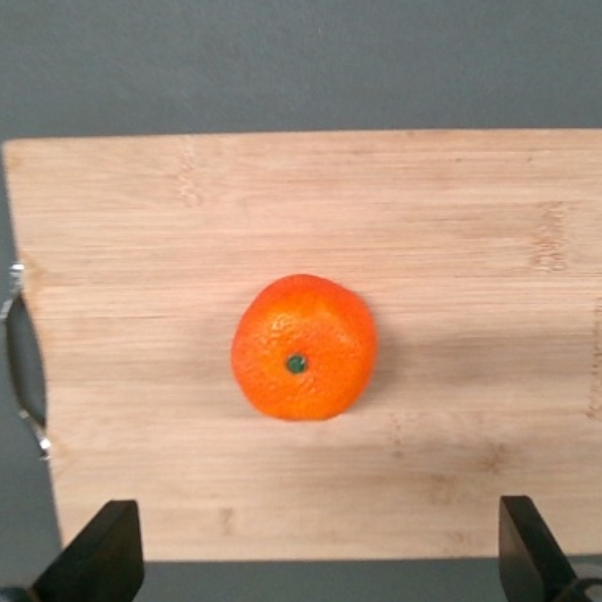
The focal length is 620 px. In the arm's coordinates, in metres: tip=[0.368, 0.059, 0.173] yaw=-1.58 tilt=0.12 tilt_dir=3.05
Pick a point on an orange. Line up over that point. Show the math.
Orange: pixel (304, 339)
Where the gripper would land: (340, 390)
Gap right in the image ≈ -0.015 m
Gap up in the image ≈ 0.025 m
Image right, in the arm's axes = (cos(yaw), sin(yaw)) = (cos(-1.58), sin(-1.58)) = (-0.009, -1.000)
Image up, in the arm's axes = (-sin(yaw), cos(yaw)) = (1.000, -0.009)
Move = gap right · image right + gap up · image up = -0.015 · (-0.009, -1.000) + 0.025 · (1.000, -0.009) = (0.025, 0.015) m
Target = tip + move = (0.368, 0.059) + (0.025, 0.015) = (0.393, 0.074) m
Distance to move = √(0.025² + 0.015²) = 0.029 m
Lined up already (within 0.02 m)? 0.029 ≥ 0.02, so no
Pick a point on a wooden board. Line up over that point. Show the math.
Wooden board: pixel (499, 251)
Where the gripper would land: (340, 390)
Gap right in the image ≈ 0.080 m
Gap up in the image ≈ 0.057 m
Image right, in the arm's axes = (cos(yaw), sin(yaw)) = (cos(-1.58), sin(-1.58)) = (-0.009, -1.000)
Image up, in the arm's axes = (-sin(yaw), cos(yaw)) = (1.000, -0.009)
Move = gap right · image right + gap up · image up = 0.080 · (-0.009, -1.000) + 0.057 · (1.000, -0.009) = (0.056, -0.081) m
Target = tip + move = (0.368, 0.059) + (0.056, -0.081) = (0.424, -0.022) m
Distance to move = √(0.056² + (-0.081)²) = 0.098 m
Lined up already (within 0.02 m)? 0.098 ≥ 0.02, so no
